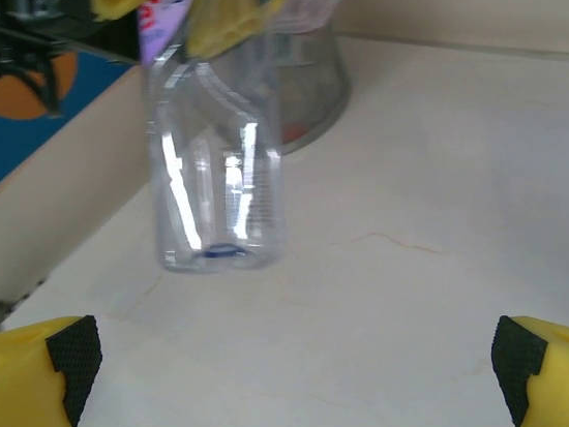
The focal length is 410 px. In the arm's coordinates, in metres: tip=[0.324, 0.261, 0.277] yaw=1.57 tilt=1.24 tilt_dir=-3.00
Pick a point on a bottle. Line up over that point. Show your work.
Bottle: at (206, 38)
Where the gripper would land: below the image
Gap right in the image: about -0.030 m
Gap up in the image: about 0.123 m
Image right, in the arm's axes = (cos(yaw), sin(yaw)) = (cos(1.57), sin(1.57)) = (0.001, 1.000)
Image up, in the arm's axes = (-sin(yaw), cos(yaw)) = (-1.000, 0.001)
Move = gap right * image right + gap up * image up = -0.030 * (0.001, 1.000) + 0.123 * (-1.000, 0.001) = (-0.123, -0.030) m
Target = tip + move = (0.324, 0.261) + (-0.123, -0.030) = (0.201, 0.231) m
Distance to move = sqrt((-0.123)^2 + (-0.030)^2) = 0.127 m
Already lined up (within 0.02 m)? 0.127 >= 0.02, so no
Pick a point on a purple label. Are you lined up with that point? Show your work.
Purple label: at (162, 14)
Where the gripper would land: below the image
Gap right in the image: about -0.042 m
Gap up in the image: about 0.126 m
Image right, in the arm's axes = (cos(yaw), sin(yaw)) = (cos(1.57), sin(1.57)) = (0.001, 1.000)
Image up, in the arm's axes = (-sin(yaw), cos(yaw)) = (-1.000, 0.001)
Move = gap right * image right + gap up * image up = -0.042 * (0.001, 1.000) + 0.126 * (-1.000, 0.001) = (-0.126, -0.042) m
Target = tip + move = (0.324, 0.261) + (-0.126, -0.042) = (0.198, 0.219) m
Distance to move = sqrt((-0.126)^2 + (-0.042)^2) = 0.133 m
Lined up (within 0.02 m)? 0.133 >= 0.02, so no
